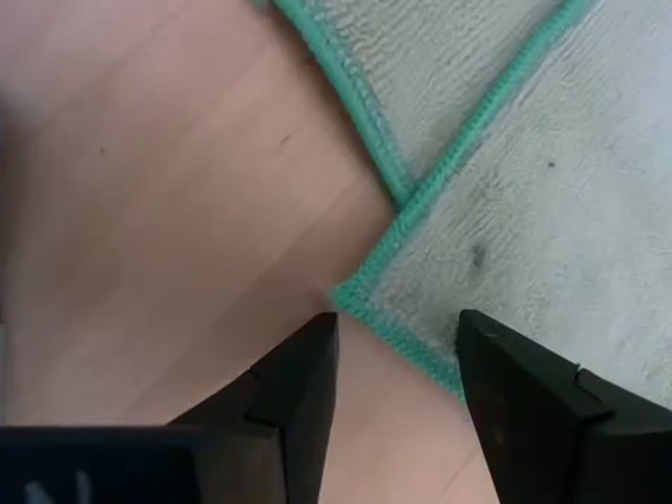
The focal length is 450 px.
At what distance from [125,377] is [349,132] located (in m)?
0.069

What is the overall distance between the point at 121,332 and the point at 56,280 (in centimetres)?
1.5

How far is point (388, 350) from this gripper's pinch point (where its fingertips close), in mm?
10

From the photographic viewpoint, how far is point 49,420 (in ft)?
0.287

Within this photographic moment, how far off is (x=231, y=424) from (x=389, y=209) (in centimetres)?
6.5

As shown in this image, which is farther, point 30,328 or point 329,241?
point 329,241

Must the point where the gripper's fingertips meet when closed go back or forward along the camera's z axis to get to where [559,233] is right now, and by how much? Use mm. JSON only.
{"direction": "forward", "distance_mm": 23}

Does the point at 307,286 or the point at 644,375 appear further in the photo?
the point at 644,375

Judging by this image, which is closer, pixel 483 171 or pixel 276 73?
pixel 276 73

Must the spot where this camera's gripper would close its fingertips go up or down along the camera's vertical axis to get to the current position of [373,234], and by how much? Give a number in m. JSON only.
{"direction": "up", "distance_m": 0.024}

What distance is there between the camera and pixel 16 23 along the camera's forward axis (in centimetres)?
7.3

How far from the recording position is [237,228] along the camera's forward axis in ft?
0.309

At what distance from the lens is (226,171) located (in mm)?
91

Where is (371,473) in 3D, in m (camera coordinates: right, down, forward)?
(0.010, 0.062, 0.124)

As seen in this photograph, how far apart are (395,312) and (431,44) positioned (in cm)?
6.4

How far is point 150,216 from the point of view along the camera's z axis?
0.285 ft

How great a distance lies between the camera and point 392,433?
0.407ft

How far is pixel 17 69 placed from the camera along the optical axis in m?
0.074

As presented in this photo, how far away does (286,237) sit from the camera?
99mm

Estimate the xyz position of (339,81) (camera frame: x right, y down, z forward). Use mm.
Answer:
(1, -35, 94)

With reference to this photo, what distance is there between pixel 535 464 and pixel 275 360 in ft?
0.141

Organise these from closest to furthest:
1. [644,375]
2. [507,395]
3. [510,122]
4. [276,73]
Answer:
[507,395] < [276,73] < [510,122] < [644,375]

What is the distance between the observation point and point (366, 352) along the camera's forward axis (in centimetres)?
11.4

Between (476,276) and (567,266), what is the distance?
0.035 m

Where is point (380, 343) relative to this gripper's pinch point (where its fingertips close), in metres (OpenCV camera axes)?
(-0.003, 0.003, 0.006)

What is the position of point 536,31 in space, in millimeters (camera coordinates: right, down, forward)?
(51, -56, 113)

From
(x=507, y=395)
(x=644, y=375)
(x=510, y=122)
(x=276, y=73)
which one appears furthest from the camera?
(x=644, y=375)
